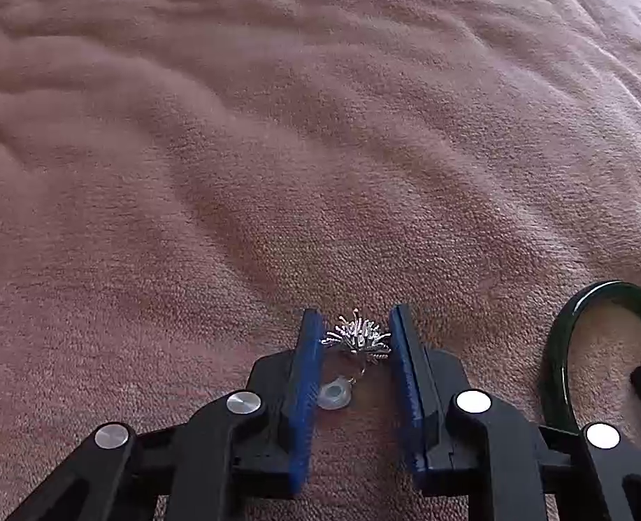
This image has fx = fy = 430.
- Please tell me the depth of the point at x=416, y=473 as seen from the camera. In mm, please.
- 72 mm
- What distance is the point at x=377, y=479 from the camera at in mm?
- 96 mm
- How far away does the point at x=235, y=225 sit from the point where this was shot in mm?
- 137 mm
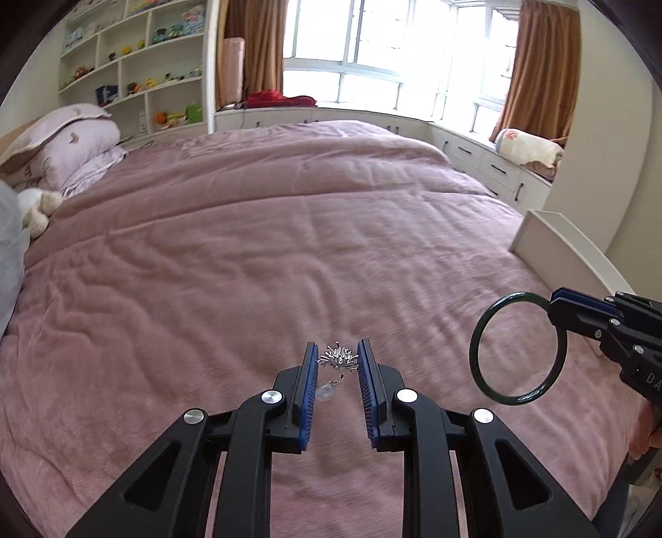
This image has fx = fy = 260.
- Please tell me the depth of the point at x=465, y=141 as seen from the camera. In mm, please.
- 1503 mm
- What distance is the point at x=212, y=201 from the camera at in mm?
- 460 mm
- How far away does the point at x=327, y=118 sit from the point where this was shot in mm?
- 1616 mm
